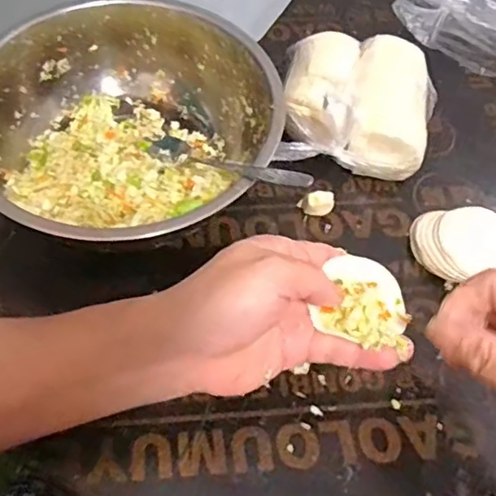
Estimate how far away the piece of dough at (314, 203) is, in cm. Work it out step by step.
Opposite edges: (298, 204), (335, 203)
Actual size ≈ 3.1 cm
Size in the image = √((335 − 298)² + (204 − 203)²) = 37 px
Focal length ≈ 560 px
Depth = focal length × actual size ÷ size in the image = 560 × 3.1 ÷ 37 = 46.9 cm
